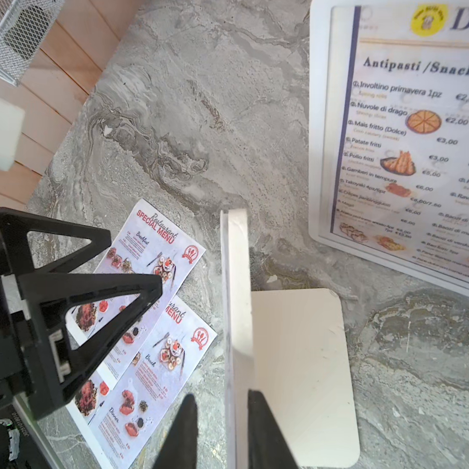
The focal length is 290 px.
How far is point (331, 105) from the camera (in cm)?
17.8
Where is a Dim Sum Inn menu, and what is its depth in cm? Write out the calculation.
Pixel: (118, 414)
Edge pixels: (90, 447), (189, 307)
Size in the image = √((189 − 90)² + (447 − 307)²) = 171 px
Physical size ≈ 20.7 cm
Depth = focal length × physical size ÷ size in the image = 290 × 20.7 ÷ 171 = 35.1 cm
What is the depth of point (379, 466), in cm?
25.0
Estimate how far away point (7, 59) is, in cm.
39.6
